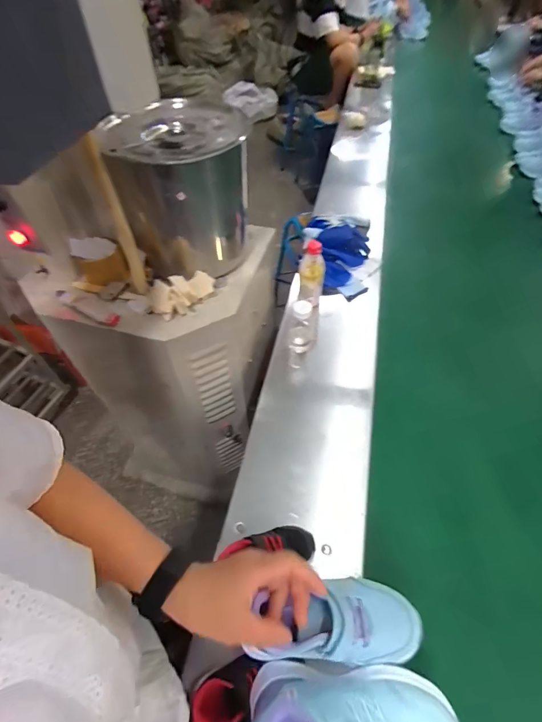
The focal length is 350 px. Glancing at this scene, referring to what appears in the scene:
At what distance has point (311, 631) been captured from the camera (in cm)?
33.5

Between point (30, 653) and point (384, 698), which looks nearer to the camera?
point (30, 653)

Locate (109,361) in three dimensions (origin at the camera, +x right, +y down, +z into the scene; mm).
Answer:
(-347, 2, 761)

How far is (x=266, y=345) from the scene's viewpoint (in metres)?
1.010

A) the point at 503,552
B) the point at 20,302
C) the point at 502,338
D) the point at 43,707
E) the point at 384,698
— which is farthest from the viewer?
the point at 20,302

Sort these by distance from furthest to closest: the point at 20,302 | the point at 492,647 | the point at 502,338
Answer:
the point at 20,302, the point at 502,338, the point at 492,647

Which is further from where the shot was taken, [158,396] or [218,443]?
[218,443]

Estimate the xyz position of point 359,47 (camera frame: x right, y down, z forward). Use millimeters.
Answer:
(526, -1863, 2102)

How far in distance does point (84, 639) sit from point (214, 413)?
70.6 cm

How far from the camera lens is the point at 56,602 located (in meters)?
0.204

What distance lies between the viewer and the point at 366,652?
330mm

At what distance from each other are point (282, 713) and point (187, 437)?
77.8 centimetres

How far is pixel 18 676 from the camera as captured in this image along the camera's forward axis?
17.2 cm

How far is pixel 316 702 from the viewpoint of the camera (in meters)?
0.306

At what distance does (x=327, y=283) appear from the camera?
97.8cm

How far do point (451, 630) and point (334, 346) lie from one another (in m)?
1.809

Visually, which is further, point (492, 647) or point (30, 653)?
point (492, 647)

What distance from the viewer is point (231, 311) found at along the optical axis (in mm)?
697

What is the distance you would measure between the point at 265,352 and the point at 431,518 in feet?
1.872

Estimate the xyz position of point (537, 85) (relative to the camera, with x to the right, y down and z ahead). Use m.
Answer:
(1.330, -1.376, 1.771)

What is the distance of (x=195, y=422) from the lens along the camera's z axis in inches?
36.77
